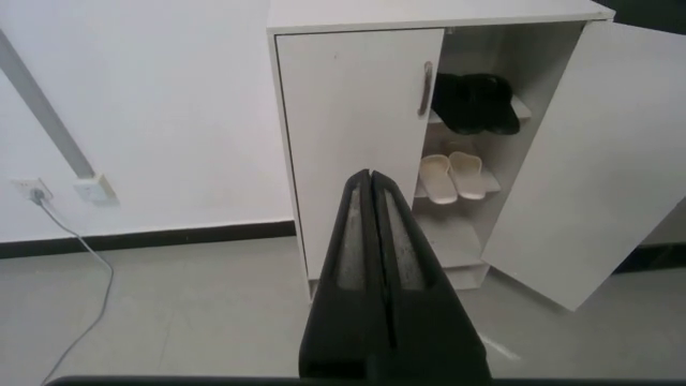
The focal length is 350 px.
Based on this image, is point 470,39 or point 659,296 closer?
point 470,39

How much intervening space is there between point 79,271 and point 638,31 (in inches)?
60.15

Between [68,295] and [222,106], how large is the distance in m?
0.800

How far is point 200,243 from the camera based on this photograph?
4.030 ft

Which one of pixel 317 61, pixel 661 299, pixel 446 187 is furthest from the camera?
pixel 661 299

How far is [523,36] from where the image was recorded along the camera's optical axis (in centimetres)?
75.0

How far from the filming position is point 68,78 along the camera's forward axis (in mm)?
810

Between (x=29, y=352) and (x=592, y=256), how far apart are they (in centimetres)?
147.6

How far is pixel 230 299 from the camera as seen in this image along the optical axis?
3.550 ft

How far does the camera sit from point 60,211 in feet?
3.546

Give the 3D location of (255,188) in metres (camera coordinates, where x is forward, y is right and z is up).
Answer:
(1.089, -0.264, 0.029)

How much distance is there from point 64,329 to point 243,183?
26.37 inches

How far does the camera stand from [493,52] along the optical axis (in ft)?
2.835

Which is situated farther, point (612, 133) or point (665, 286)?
point (665, 286)

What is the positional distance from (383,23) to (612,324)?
1.130 metres

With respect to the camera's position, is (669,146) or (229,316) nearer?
(669,146)

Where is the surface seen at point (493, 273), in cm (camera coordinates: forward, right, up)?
(115.7, 50.3, -25.2)

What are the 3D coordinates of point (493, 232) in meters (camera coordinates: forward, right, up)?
(0.906, 0.394, -0.089)

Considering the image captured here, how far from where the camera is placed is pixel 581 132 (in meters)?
0.649

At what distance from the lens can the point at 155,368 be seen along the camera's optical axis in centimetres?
92.0

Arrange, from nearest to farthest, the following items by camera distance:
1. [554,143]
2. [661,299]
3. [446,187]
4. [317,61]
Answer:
[317,61]
[554,143]
[446,187]
[661,299]

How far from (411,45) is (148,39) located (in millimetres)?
588

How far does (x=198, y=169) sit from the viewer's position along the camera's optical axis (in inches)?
40.08
